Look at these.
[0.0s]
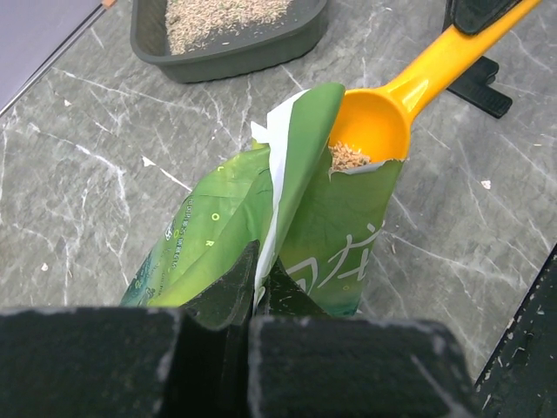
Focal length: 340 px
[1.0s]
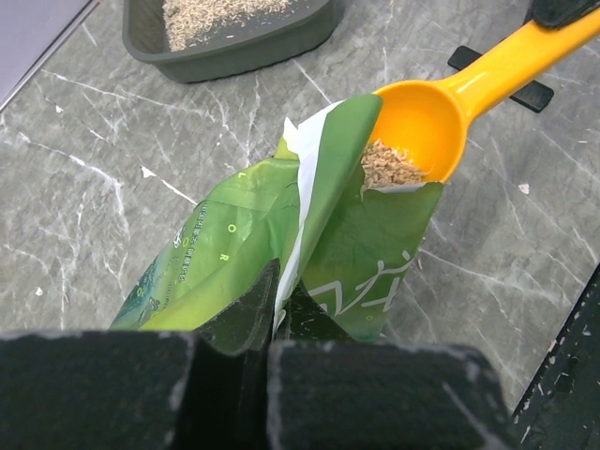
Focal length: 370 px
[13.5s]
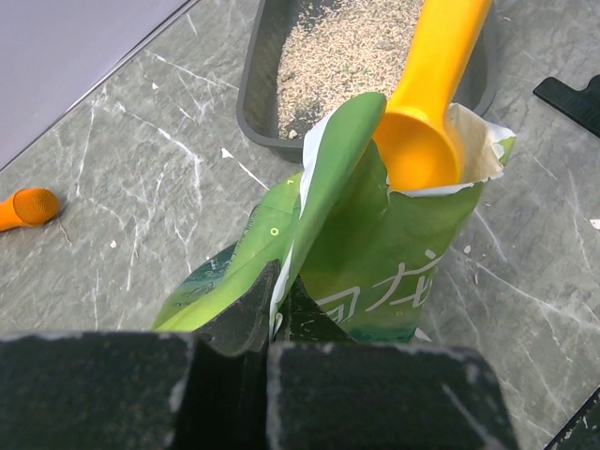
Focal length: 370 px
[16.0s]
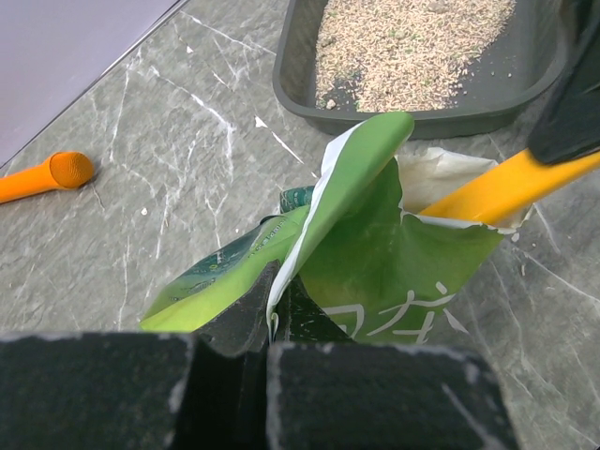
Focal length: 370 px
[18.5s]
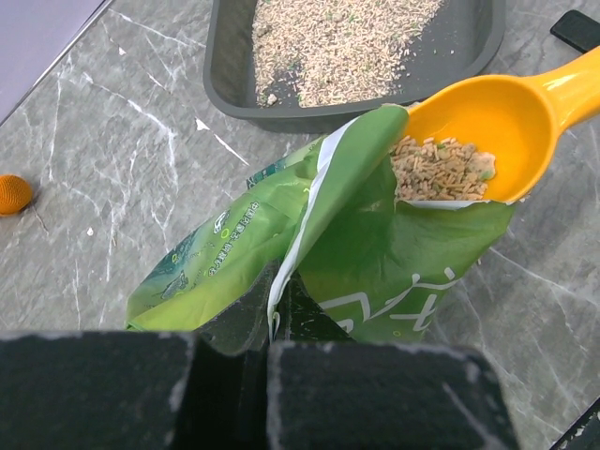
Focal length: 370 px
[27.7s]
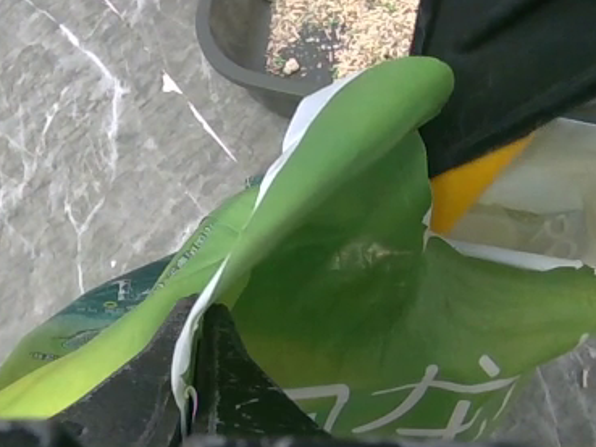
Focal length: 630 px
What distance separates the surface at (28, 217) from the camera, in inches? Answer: 17
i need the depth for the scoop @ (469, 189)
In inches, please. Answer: 7
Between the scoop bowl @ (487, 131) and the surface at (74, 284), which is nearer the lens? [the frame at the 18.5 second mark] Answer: scoop bowl @ (487, 131)
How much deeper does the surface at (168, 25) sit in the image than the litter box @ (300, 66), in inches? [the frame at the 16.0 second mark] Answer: 6
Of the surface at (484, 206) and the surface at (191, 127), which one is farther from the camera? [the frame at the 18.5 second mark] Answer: surface at (191, 127)
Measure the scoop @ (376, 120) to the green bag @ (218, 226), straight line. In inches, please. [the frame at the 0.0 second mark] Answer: 4
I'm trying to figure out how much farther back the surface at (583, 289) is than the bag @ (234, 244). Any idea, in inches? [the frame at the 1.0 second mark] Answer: 4
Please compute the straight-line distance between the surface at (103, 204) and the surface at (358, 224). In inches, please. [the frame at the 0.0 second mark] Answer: 14
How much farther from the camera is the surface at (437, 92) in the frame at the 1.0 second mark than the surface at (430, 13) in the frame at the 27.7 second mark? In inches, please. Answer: 1
